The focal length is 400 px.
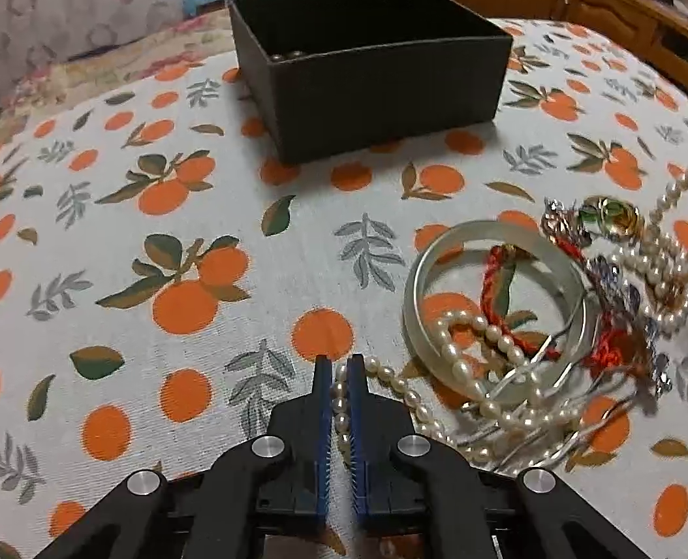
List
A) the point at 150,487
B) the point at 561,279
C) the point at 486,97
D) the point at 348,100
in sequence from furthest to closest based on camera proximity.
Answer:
the point at 486,97 → the point at 348,100 → the point at 561,279 → the point at 150,487

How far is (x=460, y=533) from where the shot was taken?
56 mm

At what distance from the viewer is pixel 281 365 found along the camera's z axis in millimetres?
134

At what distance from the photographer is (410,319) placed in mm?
141

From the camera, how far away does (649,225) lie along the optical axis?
0.548 ft

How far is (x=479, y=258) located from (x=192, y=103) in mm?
200

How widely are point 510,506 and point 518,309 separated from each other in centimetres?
9.1

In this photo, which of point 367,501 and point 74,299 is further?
point 74,299

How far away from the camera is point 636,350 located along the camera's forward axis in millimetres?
125

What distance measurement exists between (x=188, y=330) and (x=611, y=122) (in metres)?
0.292

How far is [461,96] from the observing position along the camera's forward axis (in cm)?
18.9

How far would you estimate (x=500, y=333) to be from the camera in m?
0.136

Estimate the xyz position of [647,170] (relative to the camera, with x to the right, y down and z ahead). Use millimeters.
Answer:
(193, -67, 195)

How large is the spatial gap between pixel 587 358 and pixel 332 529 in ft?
0.352

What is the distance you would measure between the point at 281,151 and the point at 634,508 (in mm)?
212

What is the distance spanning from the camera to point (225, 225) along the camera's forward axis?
0.556 ft

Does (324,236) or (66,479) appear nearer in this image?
(66,479)

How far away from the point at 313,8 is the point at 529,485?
28.5cm

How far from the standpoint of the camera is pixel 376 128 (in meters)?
0.188

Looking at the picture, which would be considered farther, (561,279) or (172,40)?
(172,40)

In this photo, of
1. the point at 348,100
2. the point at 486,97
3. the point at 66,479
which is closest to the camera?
the point at 66,479

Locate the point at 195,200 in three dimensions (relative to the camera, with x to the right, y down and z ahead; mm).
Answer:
(-70, -37, 179)

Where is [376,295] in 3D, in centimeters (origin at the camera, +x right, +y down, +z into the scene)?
(1.2, 0.6, 14.9)
